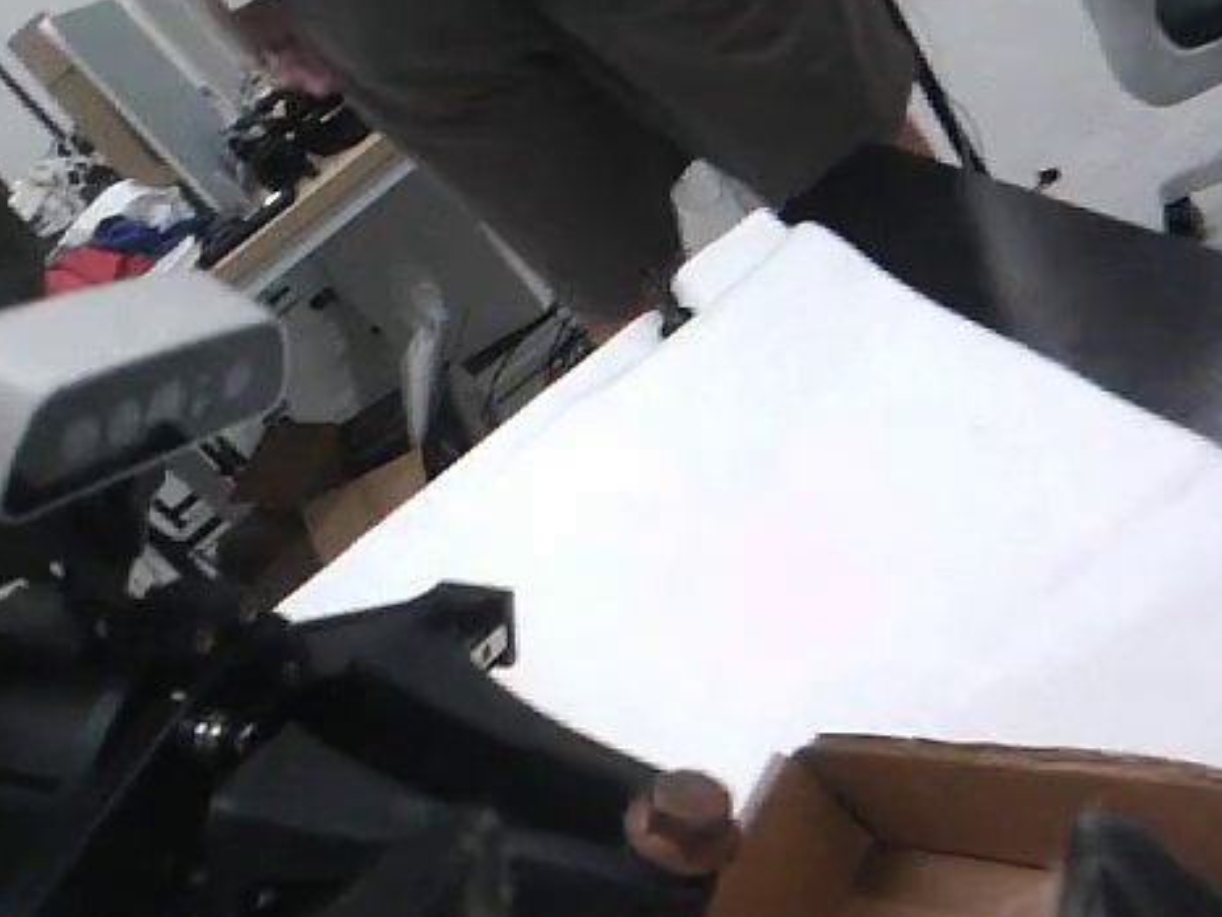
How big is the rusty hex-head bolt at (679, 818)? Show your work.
Real span ~ 1.8 cm
Edge pixels: (652, 791), (725, 864)
Span in pixels = sqrt((725 - 652)**2 + (864 - 791)**2) = 103 px
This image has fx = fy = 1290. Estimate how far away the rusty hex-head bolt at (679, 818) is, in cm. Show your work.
Distance = focal length * real span / span in pixels = 1290 * 1.8 / 103 = 22.5 cm
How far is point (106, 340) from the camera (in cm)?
21.7
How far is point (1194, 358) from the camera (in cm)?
42.2
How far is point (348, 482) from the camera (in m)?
2.061
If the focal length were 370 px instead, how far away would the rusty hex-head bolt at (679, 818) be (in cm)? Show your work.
Distance = focal length * real span / span in pixels = 370 * 1.8 / 103 = 6.5 cm
